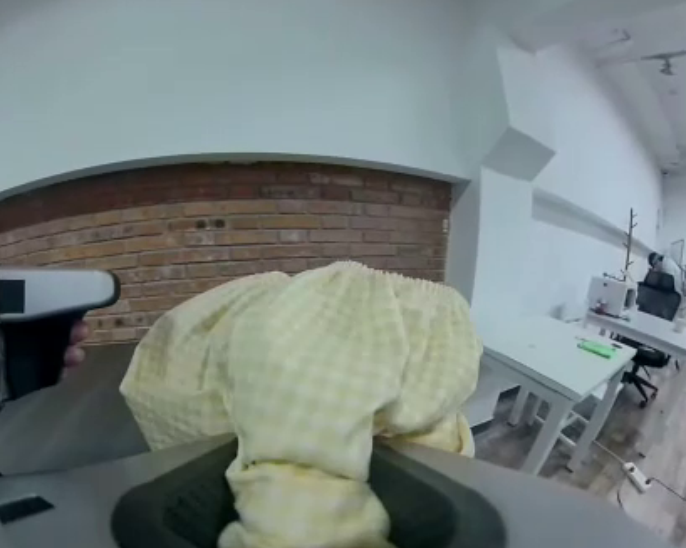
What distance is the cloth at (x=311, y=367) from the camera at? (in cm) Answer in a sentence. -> The cloth at (x=311, y=367) lies at roughly 8.8 cm from the camera.
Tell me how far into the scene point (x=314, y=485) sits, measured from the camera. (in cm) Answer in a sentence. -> Measured from the camera, point (x=314, y=485) is 6.9 cm away.
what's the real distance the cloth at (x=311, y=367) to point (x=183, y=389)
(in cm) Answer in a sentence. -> In the real scene, the cloth at (x=311, y=367) and point (x=183, y=389) are separated by 6.1 cm, point to point.
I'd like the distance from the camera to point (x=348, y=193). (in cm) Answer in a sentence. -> Point (x=348, y=193) is at a depth of 102.1 cm.
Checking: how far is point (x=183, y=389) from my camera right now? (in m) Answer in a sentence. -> Point (x=183, y=389) sits 0.092 m from the camera.
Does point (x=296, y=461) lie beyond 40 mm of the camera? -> Yep.
